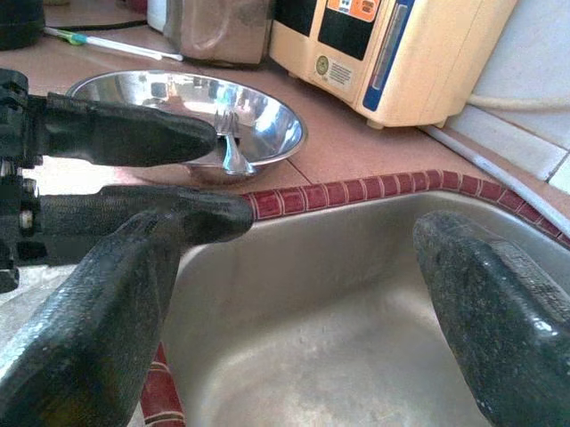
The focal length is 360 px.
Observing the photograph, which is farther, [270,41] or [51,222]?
[270,41]

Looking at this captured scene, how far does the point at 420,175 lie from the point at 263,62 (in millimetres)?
265

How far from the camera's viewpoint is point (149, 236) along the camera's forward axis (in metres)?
0.077

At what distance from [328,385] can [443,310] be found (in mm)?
256

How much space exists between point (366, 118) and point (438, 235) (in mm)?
340

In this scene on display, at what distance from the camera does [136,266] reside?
6.8 centimetres

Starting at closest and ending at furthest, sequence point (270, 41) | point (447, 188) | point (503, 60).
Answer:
1. point (447, 188)
2. point (503, 60)
3. point (270, 41)

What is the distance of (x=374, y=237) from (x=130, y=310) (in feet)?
0.901

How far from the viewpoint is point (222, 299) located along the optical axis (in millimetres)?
257

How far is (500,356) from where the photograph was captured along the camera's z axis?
0.211 ft

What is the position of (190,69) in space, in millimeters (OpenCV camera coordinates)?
(-110, -165, 420)

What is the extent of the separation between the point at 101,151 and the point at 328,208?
16.0 centimetres

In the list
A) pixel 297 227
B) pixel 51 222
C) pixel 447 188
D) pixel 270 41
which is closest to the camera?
pixel 51 222

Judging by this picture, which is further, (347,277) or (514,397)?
(347,277)

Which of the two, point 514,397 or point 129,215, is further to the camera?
point 129,215

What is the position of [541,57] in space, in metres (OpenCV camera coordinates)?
(0.262, -0.153, 0.354)

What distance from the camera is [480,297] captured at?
0.069m

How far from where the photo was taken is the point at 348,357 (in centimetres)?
32.8

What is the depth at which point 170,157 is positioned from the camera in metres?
0.170

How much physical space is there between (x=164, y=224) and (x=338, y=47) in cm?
32.6

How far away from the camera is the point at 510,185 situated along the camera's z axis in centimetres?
32.2

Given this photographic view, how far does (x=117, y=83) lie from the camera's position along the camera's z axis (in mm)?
266

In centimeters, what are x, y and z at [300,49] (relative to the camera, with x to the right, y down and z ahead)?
(2.0, -18.2, 40.3)
